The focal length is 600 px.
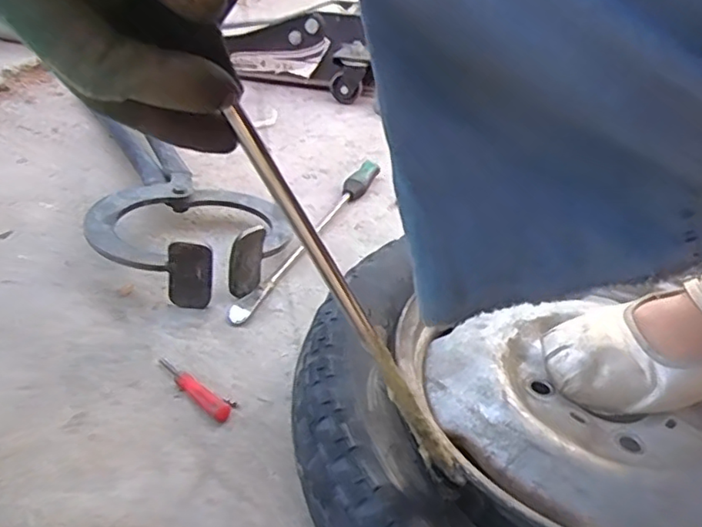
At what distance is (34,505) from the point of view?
0.398 m

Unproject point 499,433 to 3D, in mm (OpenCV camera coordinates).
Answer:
(99, 114, 402)

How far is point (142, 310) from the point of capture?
58.6 cm

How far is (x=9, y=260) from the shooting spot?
25.04 inches

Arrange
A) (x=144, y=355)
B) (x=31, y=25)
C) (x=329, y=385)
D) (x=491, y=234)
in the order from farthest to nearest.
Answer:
(x=144, y=355) → (x=329, y=385) → (x=491, y=234) → (x=31, y=25)

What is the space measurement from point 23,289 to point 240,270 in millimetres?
216

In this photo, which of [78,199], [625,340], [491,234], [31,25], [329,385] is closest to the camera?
[31,25]

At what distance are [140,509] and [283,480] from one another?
3.82 inches

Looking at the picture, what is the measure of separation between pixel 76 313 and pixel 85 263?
88 millimetres

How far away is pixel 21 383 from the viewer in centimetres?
49.0

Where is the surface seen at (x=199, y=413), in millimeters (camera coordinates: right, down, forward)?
(-120, 118, 476)

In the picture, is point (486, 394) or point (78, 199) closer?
point (486, 394)

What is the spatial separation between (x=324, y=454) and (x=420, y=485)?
61mm

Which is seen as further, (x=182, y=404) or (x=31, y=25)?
(x=182, y=404)

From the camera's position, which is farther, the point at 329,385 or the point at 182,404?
the point at 182,404

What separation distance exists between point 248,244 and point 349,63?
2.024 ft

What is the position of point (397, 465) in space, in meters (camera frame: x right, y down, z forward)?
(0.028, 0.122, 0.364)

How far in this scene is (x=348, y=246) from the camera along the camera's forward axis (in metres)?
0.727

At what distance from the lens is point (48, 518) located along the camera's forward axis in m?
0.391

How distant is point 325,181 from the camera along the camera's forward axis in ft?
2.833

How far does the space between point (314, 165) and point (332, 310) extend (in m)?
0.468

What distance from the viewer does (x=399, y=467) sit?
364 mm

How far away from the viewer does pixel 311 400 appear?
40.3cm
